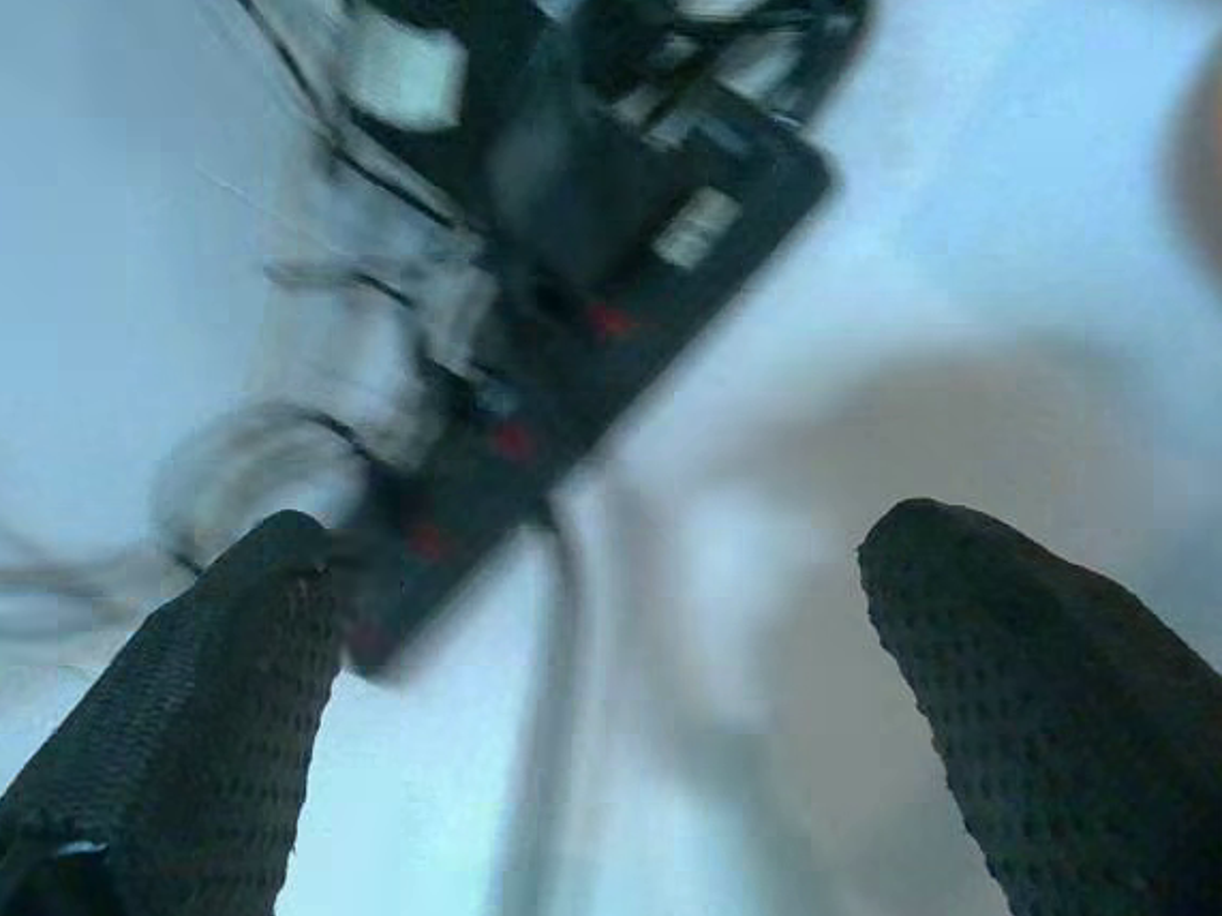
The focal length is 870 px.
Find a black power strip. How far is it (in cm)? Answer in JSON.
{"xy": [583, 354], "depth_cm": 27.9}
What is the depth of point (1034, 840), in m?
0.073
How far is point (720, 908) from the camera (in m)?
0.173
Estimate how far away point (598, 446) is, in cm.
29.5
